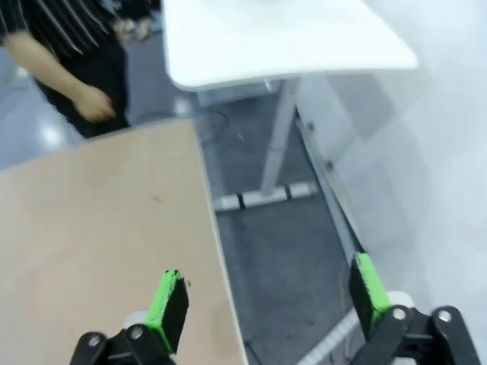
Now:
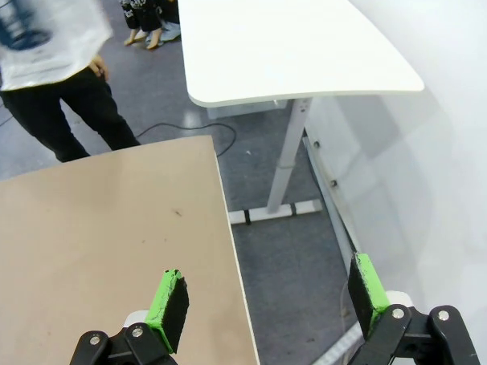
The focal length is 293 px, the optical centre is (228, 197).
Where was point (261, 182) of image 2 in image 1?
[255, 166]
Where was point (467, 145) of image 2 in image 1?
[464, 122]
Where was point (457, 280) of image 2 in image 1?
[457, 262]
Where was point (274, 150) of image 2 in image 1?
[267, 133]
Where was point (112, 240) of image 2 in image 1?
[95, 231]
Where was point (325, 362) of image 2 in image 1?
[326, 346]
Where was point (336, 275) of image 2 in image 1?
[333, 257]
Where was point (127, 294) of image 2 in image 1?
[112, 286]
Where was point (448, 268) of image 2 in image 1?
[447, 249]
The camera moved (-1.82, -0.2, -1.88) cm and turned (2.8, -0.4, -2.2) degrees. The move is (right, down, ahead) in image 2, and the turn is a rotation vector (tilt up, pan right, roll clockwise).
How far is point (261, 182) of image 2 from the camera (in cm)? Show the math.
Same point in image 1: (255, 166)
Lens distortion: small
With the camera's turn undone = (255, 166) rotated by (-2.8, 0.4, 2.2) degrees = (258, 181)
Parallax in x = 258 - 261 = -3 px, too small to triangulate
Estimated depth ≈ 134.7 cm
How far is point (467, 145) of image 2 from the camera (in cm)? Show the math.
Same point in image 1: (464, 122)
Lens distortion: too large to triangulate
Estimated depth ≈ 48.8 cm
